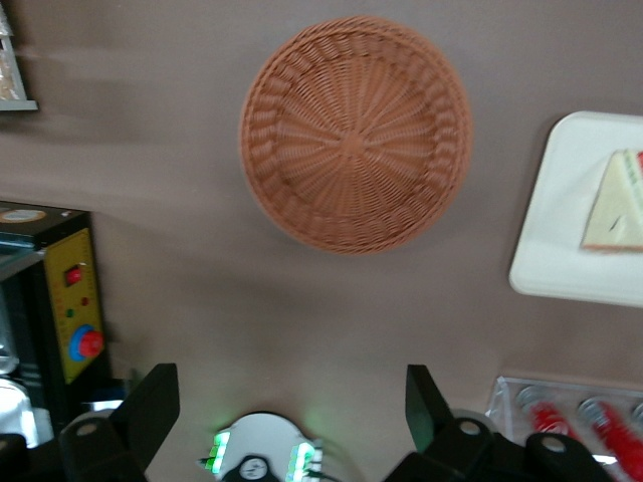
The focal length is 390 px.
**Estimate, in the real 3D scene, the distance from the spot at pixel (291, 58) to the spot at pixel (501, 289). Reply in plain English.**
The real-world distance between the spot at pixel (291, 58) and the spot at pixel (501, 289) is approximately 456 millimeters.

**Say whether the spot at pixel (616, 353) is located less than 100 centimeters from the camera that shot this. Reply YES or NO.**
YES

